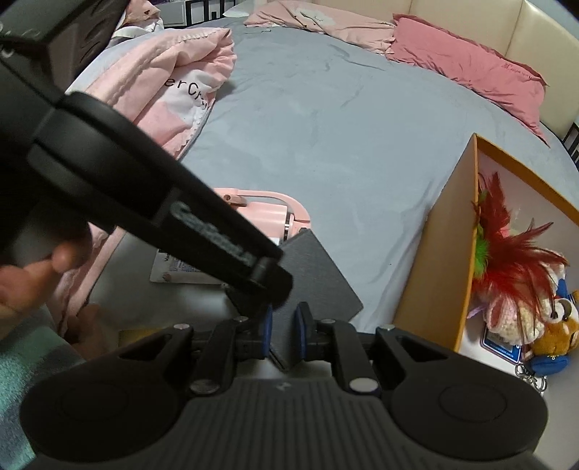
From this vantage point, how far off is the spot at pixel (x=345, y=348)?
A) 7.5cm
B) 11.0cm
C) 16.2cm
A) 7.5cm
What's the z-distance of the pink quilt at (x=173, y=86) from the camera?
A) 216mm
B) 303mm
B) 303mm
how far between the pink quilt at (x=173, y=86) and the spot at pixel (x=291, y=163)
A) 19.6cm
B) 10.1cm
A) 19.6cm
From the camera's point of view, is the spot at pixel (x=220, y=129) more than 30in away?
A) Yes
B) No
B) No
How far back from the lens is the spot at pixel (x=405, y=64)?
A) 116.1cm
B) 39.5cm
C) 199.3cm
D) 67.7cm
D) 67.7cm
